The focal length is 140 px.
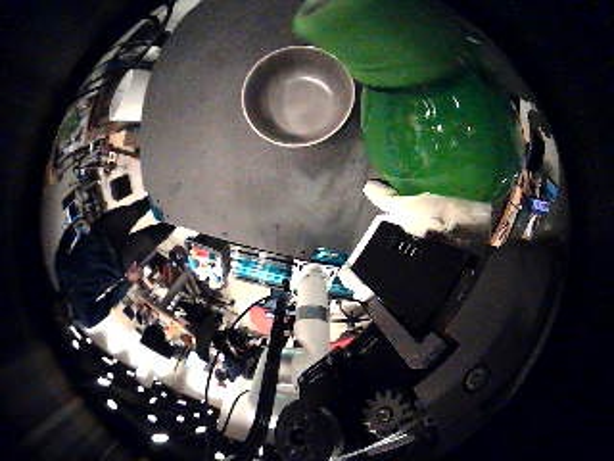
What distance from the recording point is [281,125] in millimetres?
202

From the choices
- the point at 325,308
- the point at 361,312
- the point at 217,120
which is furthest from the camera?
the point at 361,312

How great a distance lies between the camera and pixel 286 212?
292 mm

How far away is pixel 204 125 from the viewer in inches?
8.62

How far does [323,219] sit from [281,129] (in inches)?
7.07

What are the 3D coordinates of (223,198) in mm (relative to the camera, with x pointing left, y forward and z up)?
(172, 289, 62)

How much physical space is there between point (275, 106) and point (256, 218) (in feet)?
0.705

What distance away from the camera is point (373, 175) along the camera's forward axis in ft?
0.794

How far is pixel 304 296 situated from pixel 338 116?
18.19 inches

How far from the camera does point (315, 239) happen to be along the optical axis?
31.5 centimetres

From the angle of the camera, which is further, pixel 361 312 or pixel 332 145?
pixel 361 312

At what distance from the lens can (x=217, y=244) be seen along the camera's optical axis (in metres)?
1.249

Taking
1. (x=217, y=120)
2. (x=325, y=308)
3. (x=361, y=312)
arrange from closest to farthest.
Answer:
(x=217, y=120) → (x=325, y=308) → (x=361, y=312)

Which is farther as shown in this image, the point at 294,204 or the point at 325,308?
the point at 325,308

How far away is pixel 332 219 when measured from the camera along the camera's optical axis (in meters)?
0.290

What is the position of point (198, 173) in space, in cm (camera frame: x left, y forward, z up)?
(22.9, 26.6, 11.7)

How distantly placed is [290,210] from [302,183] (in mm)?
58

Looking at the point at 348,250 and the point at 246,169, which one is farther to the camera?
the point at 348,250

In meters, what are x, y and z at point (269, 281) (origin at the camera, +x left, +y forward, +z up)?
(0.129, 0.531, -0.203)

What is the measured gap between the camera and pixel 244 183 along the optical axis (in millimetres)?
271

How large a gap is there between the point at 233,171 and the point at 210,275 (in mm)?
1535

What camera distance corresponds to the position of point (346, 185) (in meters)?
0.257

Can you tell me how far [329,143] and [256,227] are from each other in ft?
0.732
